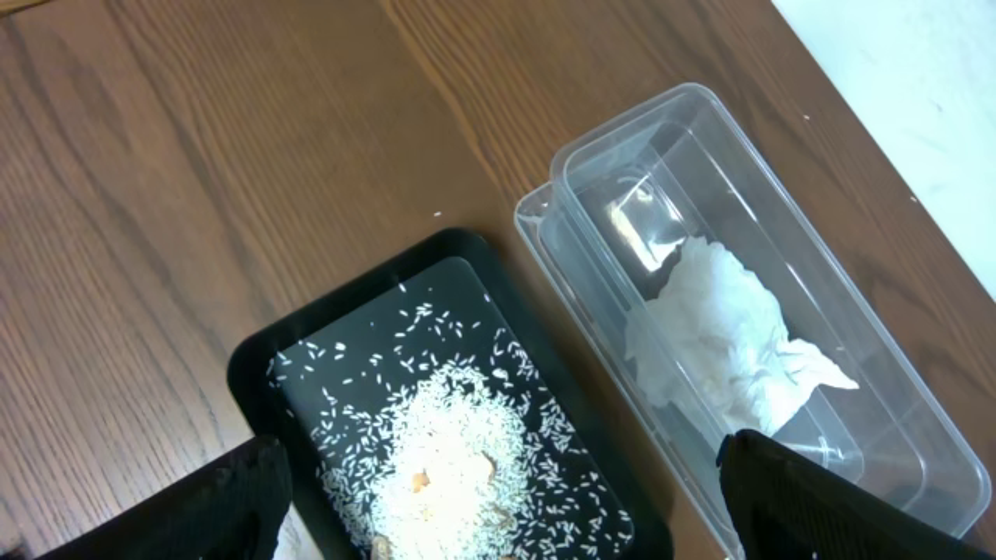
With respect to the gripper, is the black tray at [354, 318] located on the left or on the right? Left
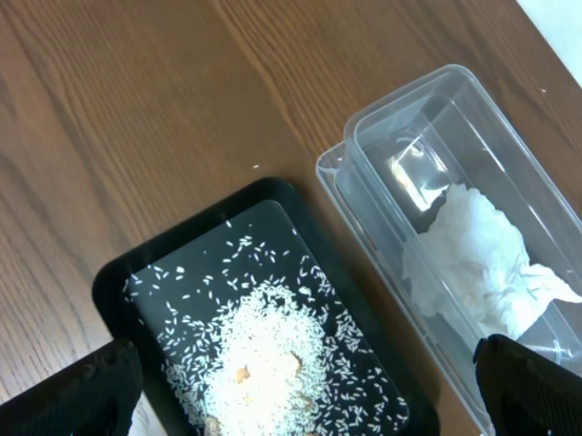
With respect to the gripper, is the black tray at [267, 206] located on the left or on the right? Left
